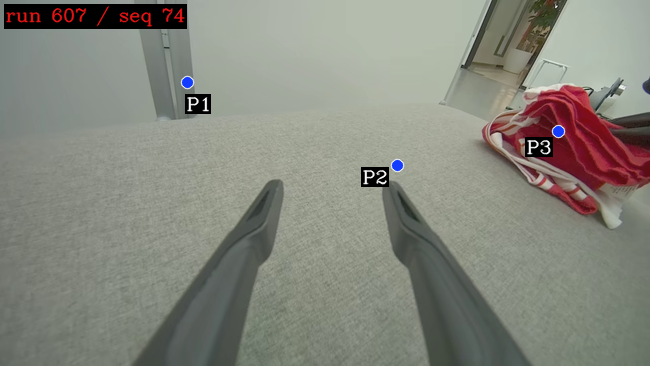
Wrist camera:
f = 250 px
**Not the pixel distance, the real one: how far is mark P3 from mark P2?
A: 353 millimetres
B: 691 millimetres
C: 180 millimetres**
C: 180 millimetres

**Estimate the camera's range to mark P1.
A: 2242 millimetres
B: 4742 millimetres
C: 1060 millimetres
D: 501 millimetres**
D: 501 millimetres

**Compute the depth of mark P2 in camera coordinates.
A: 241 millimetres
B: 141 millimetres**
A: 241 millimetres

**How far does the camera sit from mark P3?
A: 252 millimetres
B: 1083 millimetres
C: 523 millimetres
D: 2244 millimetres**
A: 252 millimetres

